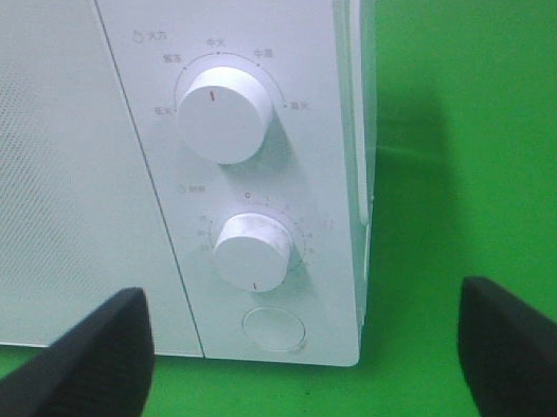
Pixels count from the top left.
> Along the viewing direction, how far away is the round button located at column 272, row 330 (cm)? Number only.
29.3
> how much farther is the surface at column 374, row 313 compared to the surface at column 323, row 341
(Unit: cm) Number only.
6.9
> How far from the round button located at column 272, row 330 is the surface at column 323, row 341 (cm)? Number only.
2.8
